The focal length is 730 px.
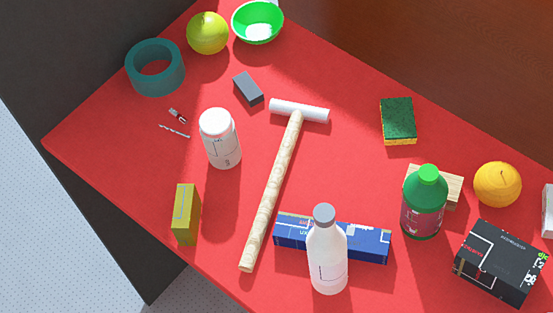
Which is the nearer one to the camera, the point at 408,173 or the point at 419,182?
the point at 419,182

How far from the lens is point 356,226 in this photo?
117.7 cm

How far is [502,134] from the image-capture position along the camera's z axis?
5.174 ft

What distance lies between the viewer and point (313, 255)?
1048 millimetres

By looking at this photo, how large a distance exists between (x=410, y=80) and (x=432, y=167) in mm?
628

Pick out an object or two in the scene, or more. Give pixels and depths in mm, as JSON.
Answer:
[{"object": "bottle", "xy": [327, 251], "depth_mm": 1032}, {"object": "sponge", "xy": [398, 121], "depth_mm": 1289}, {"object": "jar", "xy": [220, 138], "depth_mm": 1214}]

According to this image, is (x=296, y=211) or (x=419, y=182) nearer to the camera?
(x=419, y=182)

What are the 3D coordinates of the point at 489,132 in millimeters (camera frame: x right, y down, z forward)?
(469, -54, 1602)

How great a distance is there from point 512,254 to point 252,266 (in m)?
0.405

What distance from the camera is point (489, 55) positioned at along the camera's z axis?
55.85 inches

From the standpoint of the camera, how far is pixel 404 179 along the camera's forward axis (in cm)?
125.6

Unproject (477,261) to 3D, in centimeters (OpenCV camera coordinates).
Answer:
(30.3, 15.8, 109.6)

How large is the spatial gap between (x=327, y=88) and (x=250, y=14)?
0.236 meters

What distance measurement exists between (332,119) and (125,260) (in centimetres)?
79.3

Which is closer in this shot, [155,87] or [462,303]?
[462,303]

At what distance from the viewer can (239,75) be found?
1.380 metres

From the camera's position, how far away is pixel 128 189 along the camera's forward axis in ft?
4.257

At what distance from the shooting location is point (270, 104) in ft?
4.376
